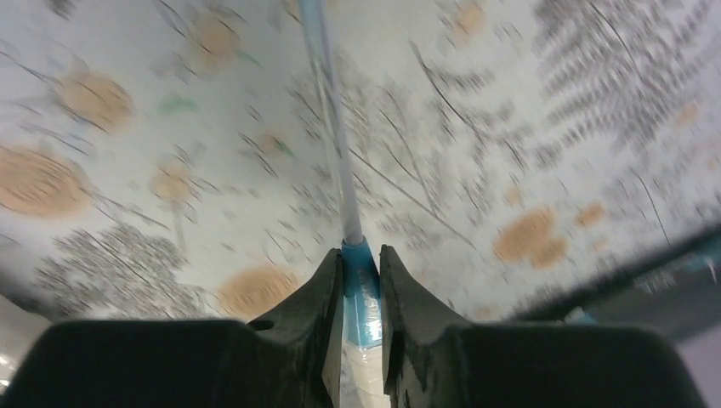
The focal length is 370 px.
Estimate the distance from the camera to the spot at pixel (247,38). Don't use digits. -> Five inches
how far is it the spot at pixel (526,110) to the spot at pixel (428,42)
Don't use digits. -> Three inches
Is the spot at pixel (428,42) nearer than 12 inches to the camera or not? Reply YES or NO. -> YES
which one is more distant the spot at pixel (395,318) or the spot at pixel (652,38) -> The spot at pixel (652,38)
